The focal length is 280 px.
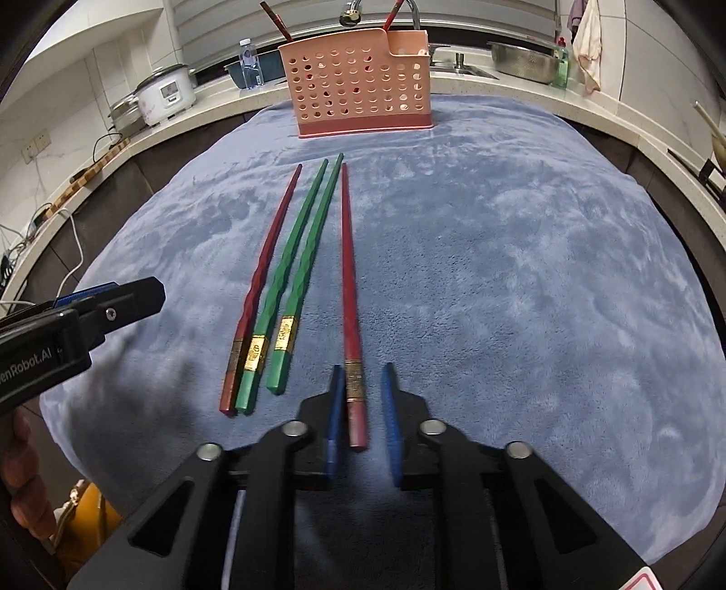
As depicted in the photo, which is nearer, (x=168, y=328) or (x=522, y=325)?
(x=522, y=325)

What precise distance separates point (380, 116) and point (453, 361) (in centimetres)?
32.0

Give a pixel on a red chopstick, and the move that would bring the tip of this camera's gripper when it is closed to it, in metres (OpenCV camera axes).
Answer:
(350,291), offset (-0.009, -0.044, 0.021)

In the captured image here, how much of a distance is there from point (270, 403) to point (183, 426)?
5.3 centimetres

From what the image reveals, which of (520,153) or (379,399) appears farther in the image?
(520,153)

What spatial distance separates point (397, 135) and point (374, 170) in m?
0.108

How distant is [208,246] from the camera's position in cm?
19.5

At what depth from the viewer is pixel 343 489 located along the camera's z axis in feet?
0.307

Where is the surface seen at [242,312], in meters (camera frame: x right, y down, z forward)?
(-0.070, 0.004, 0.152)

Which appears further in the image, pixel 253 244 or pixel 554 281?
pixel 253 244

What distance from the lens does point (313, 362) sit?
0.426 feet

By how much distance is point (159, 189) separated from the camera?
0.755 metres

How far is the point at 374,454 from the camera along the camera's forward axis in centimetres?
10.2

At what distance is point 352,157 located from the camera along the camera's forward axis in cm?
25.5

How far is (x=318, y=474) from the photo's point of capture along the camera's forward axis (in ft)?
0.210

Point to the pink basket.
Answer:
(359, 91)

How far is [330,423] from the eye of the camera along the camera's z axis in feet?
0.273

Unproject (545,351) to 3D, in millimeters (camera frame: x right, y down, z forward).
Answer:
(88, 23, 116)

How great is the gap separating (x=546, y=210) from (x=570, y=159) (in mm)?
158
